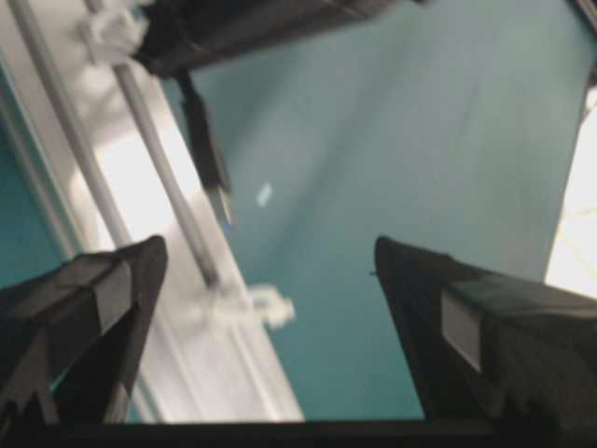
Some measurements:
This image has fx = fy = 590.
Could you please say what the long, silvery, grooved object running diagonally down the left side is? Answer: It is a metal frame rail with grooves along its length.
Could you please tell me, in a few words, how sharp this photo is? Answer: Blurry and soft overall
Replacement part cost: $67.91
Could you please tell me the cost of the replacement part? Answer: $67.91
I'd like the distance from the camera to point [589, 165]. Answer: Roughly 0.550m
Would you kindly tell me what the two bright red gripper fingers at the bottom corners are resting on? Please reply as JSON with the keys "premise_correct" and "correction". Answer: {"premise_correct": false, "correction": "The gripper fingers at the bottom corners are black, not bright red."}
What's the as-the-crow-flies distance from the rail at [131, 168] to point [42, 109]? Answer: Roughly 0.040m
